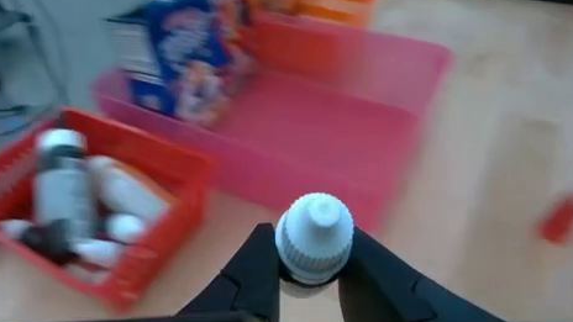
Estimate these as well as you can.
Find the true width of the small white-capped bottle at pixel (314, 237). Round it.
2 cm.
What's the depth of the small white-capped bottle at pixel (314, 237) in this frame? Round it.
8 cm.
